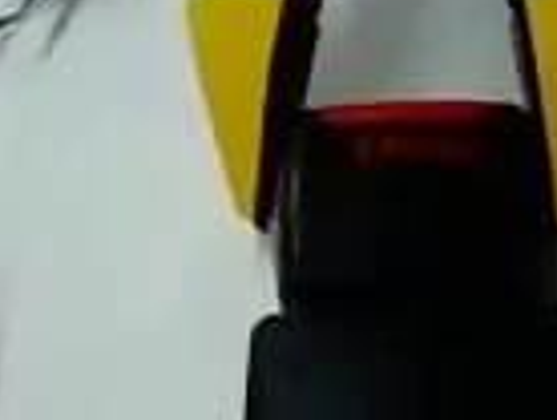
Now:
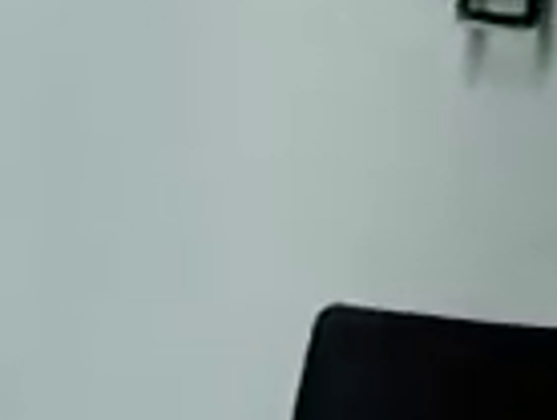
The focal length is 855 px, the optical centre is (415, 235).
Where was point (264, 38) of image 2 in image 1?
out of view
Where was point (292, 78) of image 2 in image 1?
out of view
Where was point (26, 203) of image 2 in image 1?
out of view
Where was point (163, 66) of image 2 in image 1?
out of view
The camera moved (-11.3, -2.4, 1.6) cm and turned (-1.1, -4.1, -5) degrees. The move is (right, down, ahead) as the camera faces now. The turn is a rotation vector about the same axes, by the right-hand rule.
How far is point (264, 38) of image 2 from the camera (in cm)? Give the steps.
In image 1: out of view, so can't triangulate
Depth by eye: about 22.2 cm
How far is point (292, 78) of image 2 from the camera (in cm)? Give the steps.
In image 1: out of view, so can't triangulate
Depth by eye: about 21.1 cm
